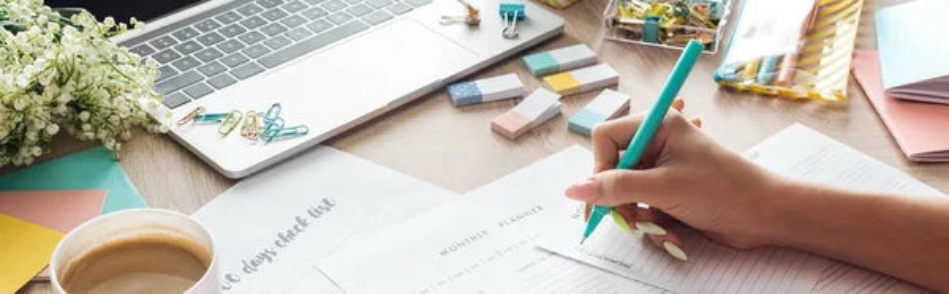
What's the distance to the laptop keyboard key at (312,43) from the camera position? Use a full sentence.
=> The distance between the camera and the laptop keyboard key at (312,43) comes out to 1.025 m.
Straight-line distance, the laptop keyboard key at (312,43) to the laptop trackpad at (362,75)? Use a full sentence.
=> The vector from the laptop keyboard key at (312,43) to the laptop trackpad at (362,75) has a length of 0.058 m.
Checking: how far is the laptop trackpad at (362,75) from my camera right now? Use a full sentence.
=> In this image, the depth of the laptop trackpad at (362,75) is roughly 0.989 m.
